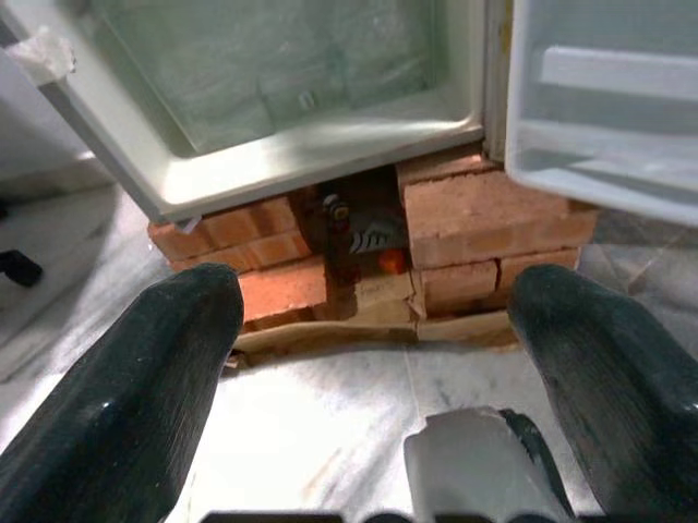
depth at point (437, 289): 57 cm.
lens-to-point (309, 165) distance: 55 cm.
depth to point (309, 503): 54 cm.
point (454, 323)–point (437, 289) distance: 5 cm.
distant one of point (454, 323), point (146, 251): Point (146, 251).
